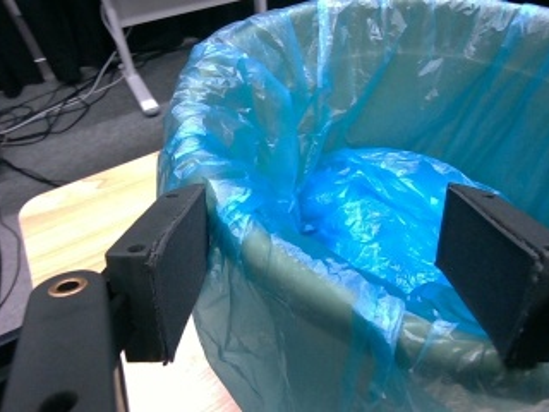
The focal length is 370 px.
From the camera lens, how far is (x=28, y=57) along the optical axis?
5.816ft

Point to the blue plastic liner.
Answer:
(345, 172)

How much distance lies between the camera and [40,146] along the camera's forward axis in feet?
5.101

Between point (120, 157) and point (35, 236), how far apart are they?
1.205 metres

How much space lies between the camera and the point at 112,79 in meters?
1.896

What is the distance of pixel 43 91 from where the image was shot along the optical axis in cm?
183.5

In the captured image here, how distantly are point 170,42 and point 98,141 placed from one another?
837mm

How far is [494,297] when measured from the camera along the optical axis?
0.080 metres

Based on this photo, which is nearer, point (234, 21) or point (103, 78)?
point (103, 78)

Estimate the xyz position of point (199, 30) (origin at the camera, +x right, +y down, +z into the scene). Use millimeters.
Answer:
(-420, -999, 2137)

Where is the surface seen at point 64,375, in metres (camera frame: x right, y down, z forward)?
(-0.028, 0.023, 0.052)

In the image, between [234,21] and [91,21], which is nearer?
[91,21]

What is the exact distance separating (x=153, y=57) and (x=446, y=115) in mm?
2054

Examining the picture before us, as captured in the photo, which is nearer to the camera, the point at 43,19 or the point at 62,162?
the point at 62,162

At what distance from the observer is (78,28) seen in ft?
5.879

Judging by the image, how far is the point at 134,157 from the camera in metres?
1.486

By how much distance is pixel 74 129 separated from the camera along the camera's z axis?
5.344 feet

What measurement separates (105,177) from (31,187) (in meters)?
1.177
